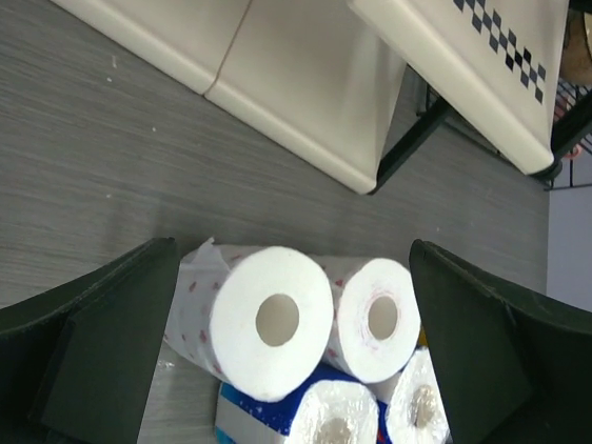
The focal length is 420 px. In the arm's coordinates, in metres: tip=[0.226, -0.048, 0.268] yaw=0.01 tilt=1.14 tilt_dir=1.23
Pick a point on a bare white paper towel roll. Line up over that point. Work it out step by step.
Bare white paper towel roll: at (377, 318)
Where the gripper would land: (119, 250)
Error right in the image ≈ 0.194 m
Error up in the image ≈ -0.061 m
Image right, in the arm's axes = (cos(yaw), sin(yaw)) = (cos(0.01), sin(0.01)) = (1.000, 0.010)
Image up, in the arm's axes = (-sin(yaw), cos(yaw)) = (-0.010, 1.000)
Move = error right · image right + error up · image up = 0.194 · (1.000, 0.010) + (-0.061) · (-0.010, 1.000) = (0.195, -0.059) m
Target = tip + move = (0.226, -0.048) + (0.195, -0.059) = (0.421, -0.107) m
Distance to move = √(0.195² + (-0.059)²) = 0.204 m
Lined up to begin with (within 0.02 m)? 0.204 ≥ 0.02, so no
